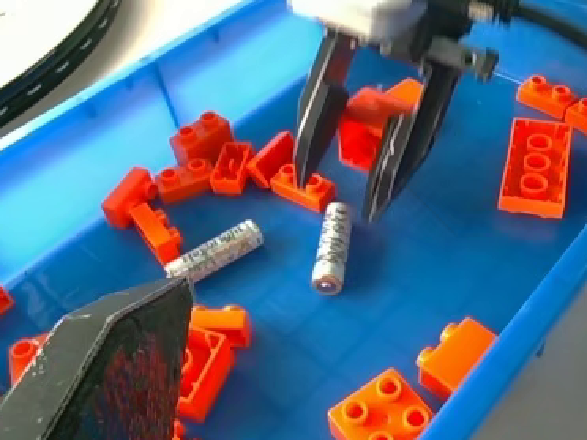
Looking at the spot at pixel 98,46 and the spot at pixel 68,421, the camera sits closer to the spot at pixel 68,421.
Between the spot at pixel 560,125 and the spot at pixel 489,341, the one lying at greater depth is the spot at pixel 560,125.
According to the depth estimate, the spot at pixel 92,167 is 301 mm from the camera.
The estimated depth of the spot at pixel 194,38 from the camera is 313 mm.
